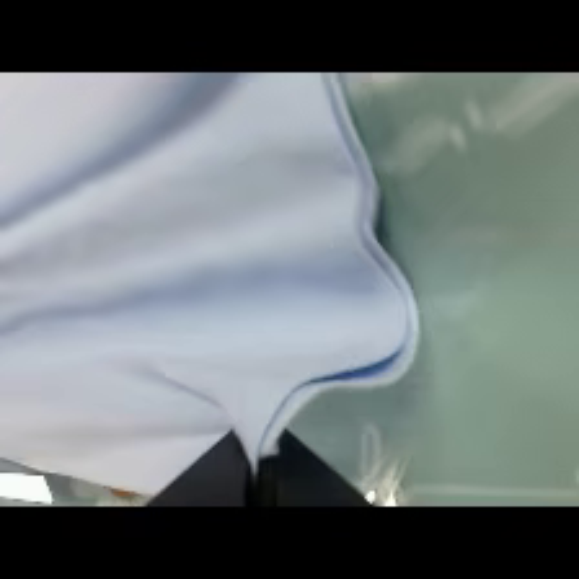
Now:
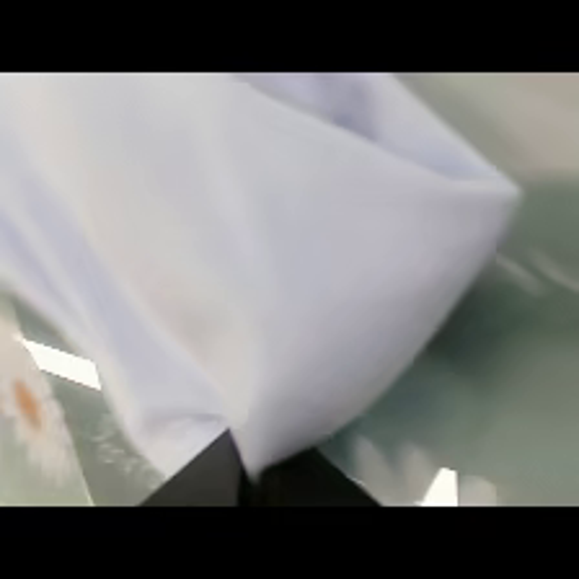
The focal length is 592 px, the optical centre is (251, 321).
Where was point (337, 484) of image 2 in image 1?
on the gripper
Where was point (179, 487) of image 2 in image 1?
on the gripper
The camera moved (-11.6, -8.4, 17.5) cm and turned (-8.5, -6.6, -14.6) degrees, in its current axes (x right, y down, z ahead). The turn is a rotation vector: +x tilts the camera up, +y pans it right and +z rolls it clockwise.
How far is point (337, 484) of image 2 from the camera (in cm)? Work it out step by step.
In image 1: it moves with the camera, so can't triangulate
Depth by eye ~ 14.3 cm
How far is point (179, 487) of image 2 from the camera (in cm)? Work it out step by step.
In image 1: it moves with the camera, so can't triangulate
Depth by eye ~ 14.0 cm
